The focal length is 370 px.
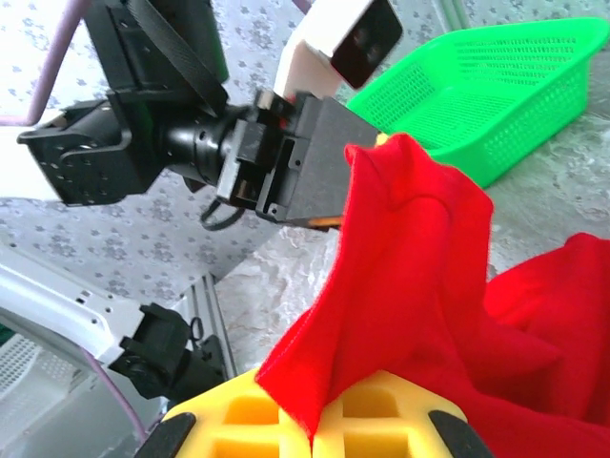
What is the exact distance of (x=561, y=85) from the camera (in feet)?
1.38

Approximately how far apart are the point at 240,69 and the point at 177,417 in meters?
0.69

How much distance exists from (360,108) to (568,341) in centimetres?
56.5

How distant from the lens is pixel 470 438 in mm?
55

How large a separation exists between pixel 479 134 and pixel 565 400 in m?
0.28

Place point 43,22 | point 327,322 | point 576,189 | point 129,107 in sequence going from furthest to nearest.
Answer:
point 43,22, point 576,189, point 129,107, point 327,322

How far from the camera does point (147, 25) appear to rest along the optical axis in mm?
184

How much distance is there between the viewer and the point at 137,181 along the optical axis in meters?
0.24

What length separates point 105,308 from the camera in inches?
16.19

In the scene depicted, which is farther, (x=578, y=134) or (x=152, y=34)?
(x=578, y=134)

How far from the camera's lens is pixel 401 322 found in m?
0.08

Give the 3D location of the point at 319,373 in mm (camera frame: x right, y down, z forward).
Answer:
(2, 25, 64)

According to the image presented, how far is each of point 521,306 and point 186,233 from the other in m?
0.61

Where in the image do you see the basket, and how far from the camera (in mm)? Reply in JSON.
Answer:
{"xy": [486, 86], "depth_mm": 639}

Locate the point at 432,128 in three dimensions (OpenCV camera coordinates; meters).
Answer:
(0.224, -0.180, 0.660)

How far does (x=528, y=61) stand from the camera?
21.20 inches

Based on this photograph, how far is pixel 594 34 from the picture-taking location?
1.387 feet

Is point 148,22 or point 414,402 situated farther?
point 148,22

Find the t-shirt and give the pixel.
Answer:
(419,277)
